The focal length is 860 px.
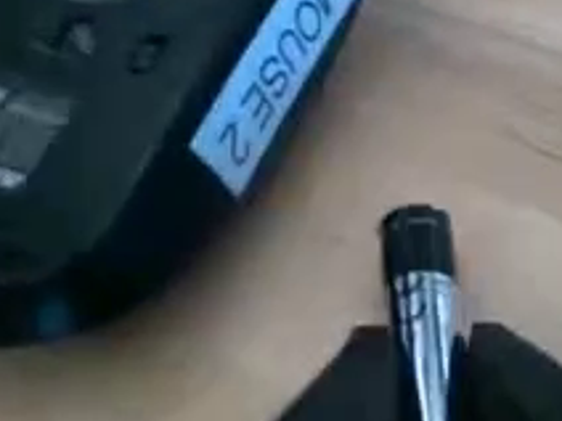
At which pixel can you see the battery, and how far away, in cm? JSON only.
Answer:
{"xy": [420, 366], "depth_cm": 9.3}

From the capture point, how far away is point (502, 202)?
11.0 centimetres

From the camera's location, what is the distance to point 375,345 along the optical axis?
0.303ft

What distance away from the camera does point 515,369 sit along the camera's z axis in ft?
0.283

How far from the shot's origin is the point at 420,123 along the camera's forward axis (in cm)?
12.1

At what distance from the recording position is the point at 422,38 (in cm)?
13.1

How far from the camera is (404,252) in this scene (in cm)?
10.2

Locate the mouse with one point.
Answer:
(91, 59)

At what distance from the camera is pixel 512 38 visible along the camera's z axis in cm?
12.8

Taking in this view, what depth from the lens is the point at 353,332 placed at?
3.94 inches
